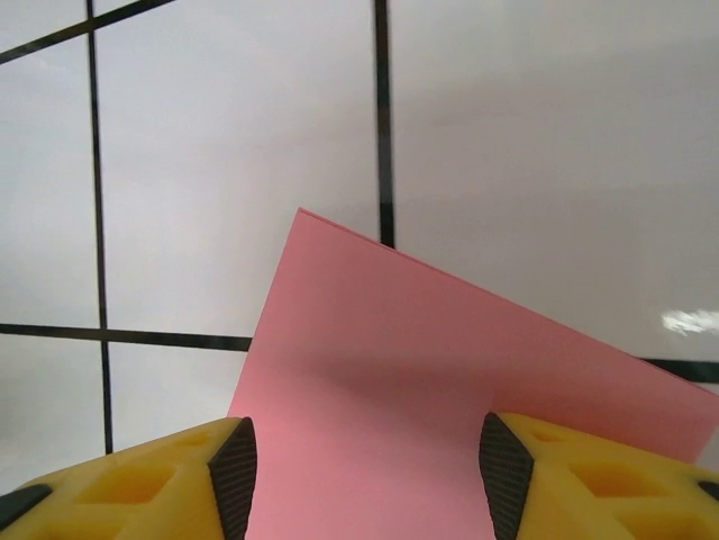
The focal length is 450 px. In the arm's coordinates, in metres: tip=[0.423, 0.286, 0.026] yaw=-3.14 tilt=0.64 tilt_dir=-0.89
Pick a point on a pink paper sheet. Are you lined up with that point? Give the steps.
Pink paper sheet: pixel (383, 357)
Going straight down, the gripper lands at: (389, 423)
Error right in the image ≈ 0.000 m
Error up in the image ≈ 0.015 m
Image right, in the arm's axes = (cos(yaw), sin(yaw)) = (cos(-3.14), sin(-3.14)) = (-1.000, -0.002)
Image up, in the arm's axes = (-sin(yaw), cos(yaw)) = (0.002, -1.000)
Move = error right · image right + error up · image up = 0.000 · (-1.000, -0.002) + 0.015 · (0.002, -1.000) = (0.000, -0.015) m
New position = tip + move = (0.423, 0.286) + (0.000, -0.015) = (0.423, 0.271) m
Distance to move = √(0.000² + (-0.015)²) = 0.015 m
Lined up (within 0.02 m)? 0.015 < 0.02, so yes
